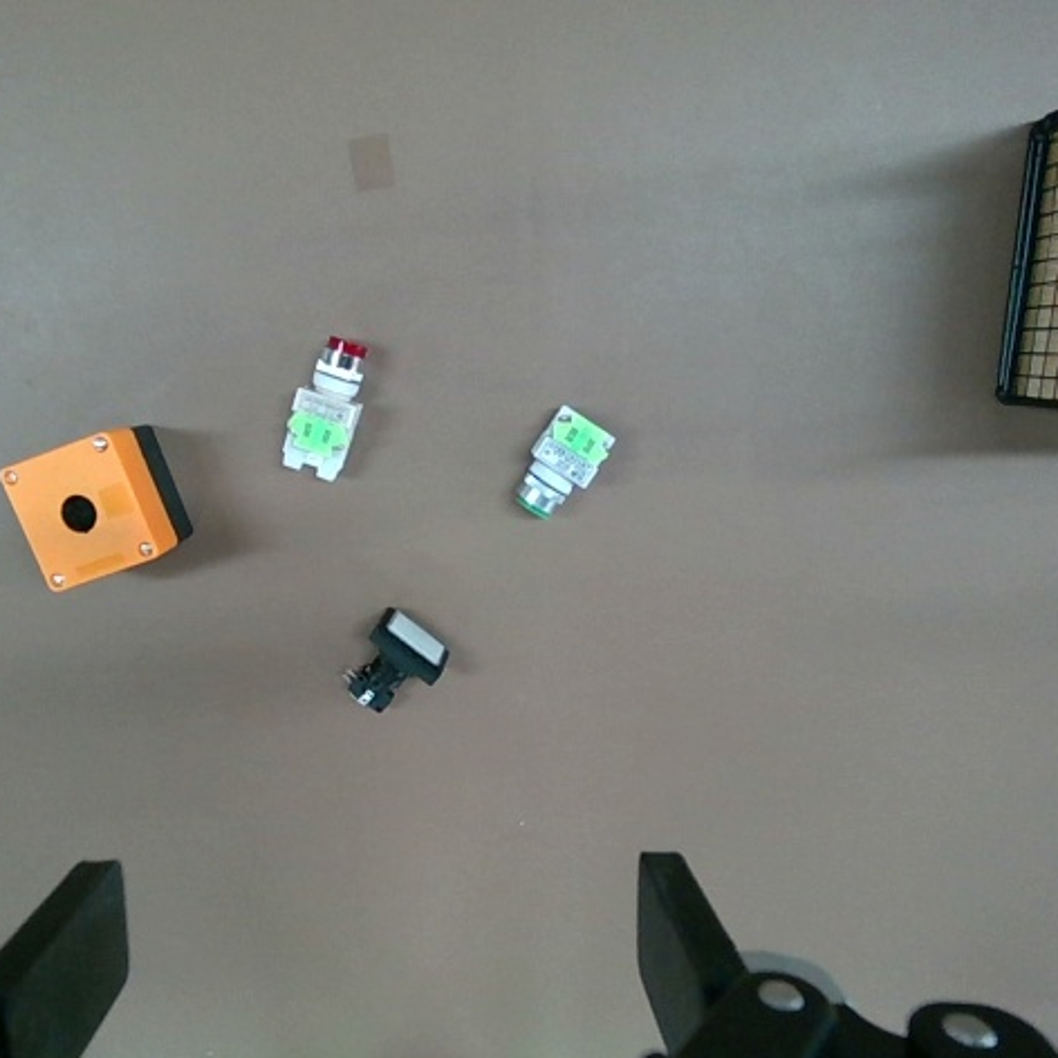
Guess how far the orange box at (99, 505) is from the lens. 495mm or so.
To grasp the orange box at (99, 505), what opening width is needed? About 90mm across.
